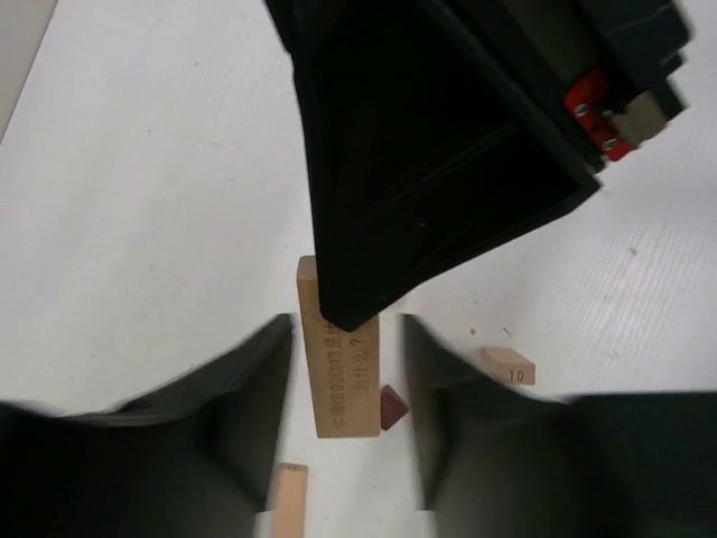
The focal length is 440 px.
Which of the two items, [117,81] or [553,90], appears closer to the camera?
[553,90]

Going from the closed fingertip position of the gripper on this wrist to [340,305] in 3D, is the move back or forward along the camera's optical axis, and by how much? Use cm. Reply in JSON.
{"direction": "back", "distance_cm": 2.1}

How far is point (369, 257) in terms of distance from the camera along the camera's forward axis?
117 mm

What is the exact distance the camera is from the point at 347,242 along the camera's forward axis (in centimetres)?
11.4

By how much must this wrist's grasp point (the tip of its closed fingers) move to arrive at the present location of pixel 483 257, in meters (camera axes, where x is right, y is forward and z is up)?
(0.108, 0.217, 0.031)

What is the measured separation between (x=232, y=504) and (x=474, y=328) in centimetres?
30.9

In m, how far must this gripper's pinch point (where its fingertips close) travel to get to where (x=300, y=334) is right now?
0.242

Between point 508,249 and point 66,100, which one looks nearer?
point 508,249

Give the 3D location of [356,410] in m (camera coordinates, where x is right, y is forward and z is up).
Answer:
(-0.002, 0.169, -0.052)

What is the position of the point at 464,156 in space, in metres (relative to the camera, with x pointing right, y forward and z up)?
(0.022, 0.094, 0.026)

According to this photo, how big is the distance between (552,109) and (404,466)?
1.146ft

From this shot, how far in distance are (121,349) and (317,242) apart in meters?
0.369

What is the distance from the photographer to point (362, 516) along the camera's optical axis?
1.226ft

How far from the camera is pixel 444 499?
0.068 m

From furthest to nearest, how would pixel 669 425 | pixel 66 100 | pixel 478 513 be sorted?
pixel 66 100
pixel 478 513
pixel 669 425

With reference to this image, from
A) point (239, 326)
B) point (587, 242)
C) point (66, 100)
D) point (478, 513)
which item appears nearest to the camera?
point (478, 513)

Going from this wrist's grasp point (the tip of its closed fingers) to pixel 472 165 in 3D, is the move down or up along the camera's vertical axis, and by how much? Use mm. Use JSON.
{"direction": "up", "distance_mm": 40}

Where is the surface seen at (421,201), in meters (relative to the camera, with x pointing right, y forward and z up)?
(0.014, 0.105, 0.018)

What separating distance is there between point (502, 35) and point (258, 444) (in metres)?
0.094

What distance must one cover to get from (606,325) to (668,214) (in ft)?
0.333

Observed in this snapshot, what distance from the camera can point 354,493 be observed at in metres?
0.375

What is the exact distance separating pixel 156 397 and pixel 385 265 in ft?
0.209

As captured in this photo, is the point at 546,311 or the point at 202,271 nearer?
the point at 546,311

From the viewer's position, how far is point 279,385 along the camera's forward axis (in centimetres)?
12.1

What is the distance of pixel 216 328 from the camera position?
0.395 metres

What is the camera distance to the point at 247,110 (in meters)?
0.396

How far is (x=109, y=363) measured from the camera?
0.407 m
